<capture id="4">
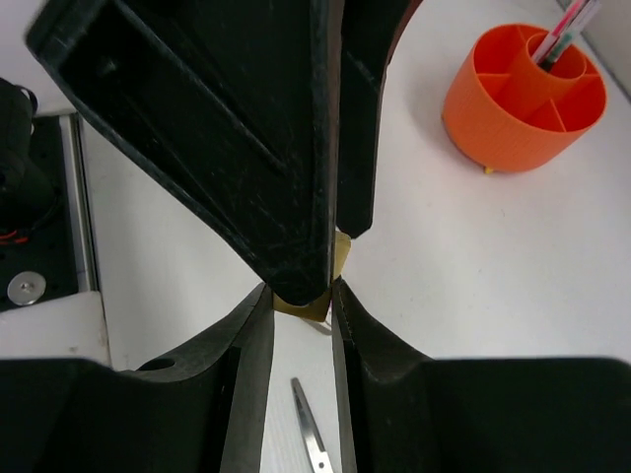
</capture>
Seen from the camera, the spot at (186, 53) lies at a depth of 8.4 cm.
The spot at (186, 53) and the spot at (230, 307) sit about 29.8 cm from each other.
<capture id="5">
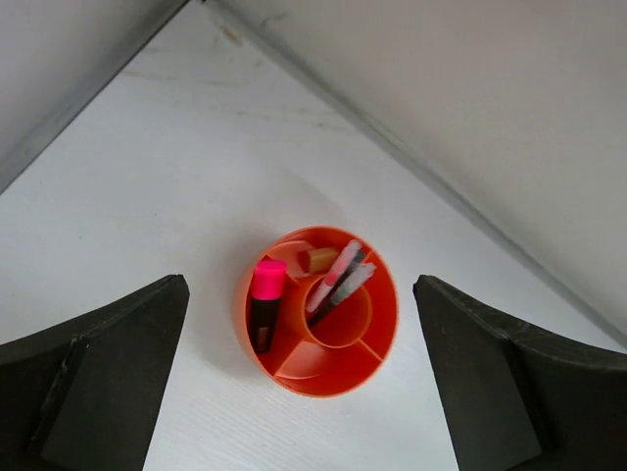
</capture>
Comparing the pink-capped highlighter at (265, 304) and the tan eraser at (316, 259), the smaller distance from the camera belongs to the pink-capped highlighter.
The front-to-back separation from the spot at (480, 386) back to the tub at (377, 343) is 27.0 cm.
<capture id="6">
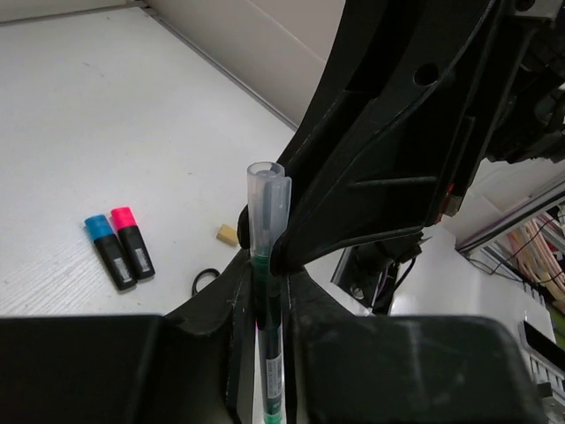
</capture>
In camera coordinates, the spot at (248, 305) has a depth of 8.6 cm.
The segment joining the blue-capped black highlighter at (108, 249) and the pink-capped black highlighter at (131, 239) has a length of 3.1 cm.
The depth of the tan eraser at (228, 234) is 53.8 cm.
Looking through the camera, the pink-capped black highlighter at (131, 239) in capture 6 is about 44.9 cm away.
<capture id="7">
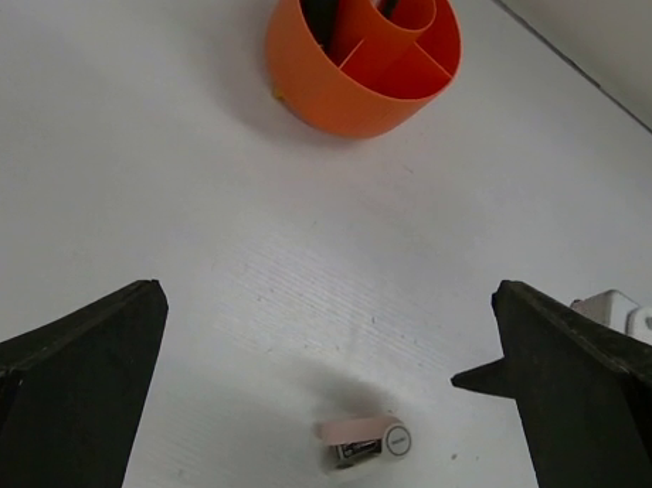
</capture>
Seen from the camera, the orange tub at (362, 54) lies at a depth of 42.2 cm.
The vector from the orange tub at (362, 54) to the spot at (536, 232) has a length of 27.2 cm.
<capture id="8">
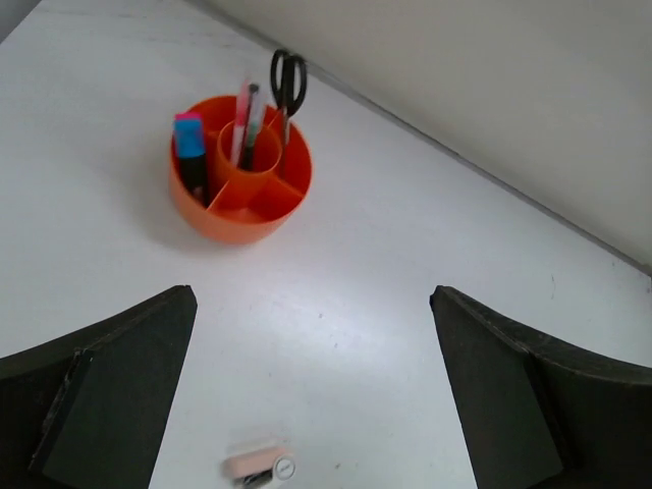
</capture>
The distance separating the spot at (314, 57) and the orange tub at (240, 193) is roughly 31.0 cm.
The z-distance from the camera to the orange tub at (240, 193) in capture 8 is 42.4 cm.
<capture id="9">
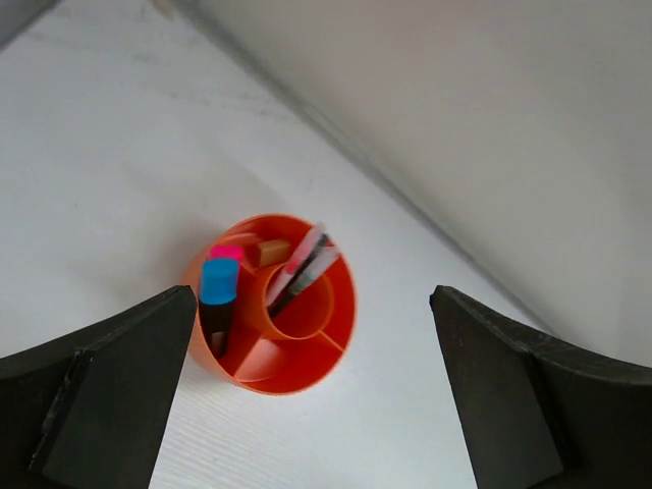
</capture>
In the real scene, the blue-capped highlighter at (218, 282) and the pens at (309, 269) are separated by 6.7 cm, point to point.
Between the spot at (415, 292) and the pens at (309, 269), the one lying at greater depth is the spot at (415, 292).
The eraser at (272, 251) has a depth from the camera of 38.2 cm.
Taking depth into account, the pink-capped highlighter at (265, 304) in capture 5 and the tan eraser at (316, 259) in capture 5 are 8.5 cm apart.
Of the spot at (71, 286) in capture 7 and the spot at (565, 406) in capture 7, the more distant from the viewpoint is the spot at (71, 286) in capture 7.
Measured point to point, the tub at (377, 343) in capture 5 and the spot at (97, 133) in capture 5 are 34.5 cm apart.
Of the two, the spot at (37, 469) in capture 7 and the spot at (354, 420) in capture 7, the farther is the spot at (354, 420) in capture 7.
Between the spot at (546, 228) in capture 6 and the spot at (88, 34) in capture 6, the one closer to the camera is the spot at (88, 34) in capture 6.
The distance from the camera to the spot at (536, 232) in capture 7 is 56.4 cm.
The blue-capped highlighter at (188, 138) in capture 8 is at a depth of 37.5 cm.
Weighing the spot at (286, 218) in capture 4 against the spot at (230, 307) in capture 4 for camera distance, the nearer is the spot at (286, 218) in capture 4.
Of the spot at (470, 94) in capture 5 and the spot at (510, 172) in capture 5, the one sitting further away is the spot at (510, 172) in capture 5.
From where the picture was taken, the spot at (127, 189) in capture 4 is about 38.9 cm away.
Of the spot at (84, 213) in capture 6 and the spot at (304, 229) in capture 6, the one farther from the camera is the spot at (84, 213) in capture 6.
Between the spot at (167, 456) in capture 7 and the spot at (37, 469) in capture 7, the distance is 29.7 cm.
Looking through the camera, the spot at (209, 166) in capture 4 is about 9.6 cm away.
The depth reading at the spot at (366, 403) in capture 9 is 47.3 cm.
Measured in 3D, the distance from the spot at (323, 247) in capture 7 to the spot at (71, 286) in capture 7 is 18.7 cm.
